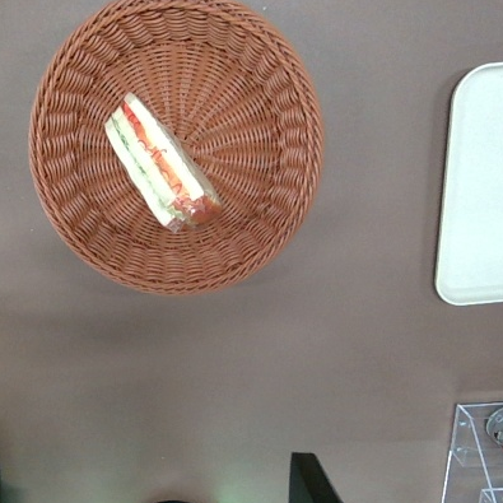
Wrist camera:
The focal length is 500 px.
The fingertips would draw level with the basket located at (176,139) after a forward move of 0.356 m.
